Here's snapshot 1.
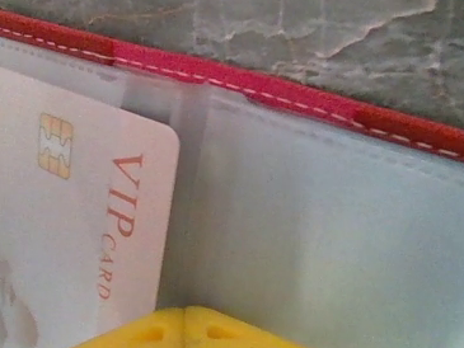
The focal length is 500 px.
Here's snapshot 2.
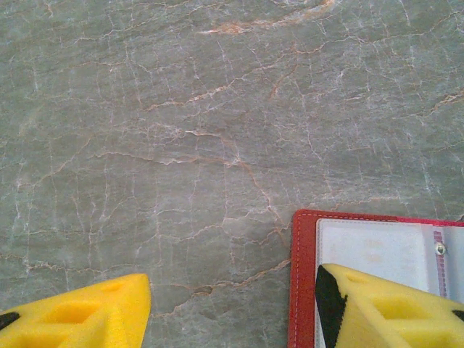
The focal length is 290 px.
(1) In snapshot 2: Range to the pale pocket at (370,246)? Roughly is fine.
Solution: 16 cm
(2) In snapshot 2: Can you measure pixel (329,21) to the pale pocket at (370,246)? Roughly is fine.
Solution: 16 cm
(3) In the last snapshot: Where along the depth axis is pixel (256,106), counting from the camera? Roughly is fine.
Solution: 19 cm
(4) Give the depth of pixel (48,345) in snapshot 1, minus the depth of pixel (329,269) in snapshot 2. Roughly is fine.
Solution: 3 cm
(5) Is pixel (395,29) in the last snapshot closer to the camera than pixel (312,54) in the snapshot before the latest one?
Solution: no
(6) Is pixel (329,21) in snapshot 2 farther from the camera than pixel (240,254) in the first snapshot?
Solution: yes
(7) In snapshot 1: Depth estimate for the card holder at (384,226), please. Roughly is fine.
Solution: 8 cm
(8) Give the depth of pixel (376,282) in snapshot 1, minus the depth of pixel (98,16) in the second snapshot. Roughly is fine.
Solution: -14 cm
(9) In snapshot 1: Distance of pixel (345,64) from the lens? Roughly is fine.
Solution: 7 cm
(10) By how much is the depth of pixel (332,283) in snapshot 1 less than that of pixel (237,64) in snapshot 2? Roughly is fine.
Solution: 12 cm
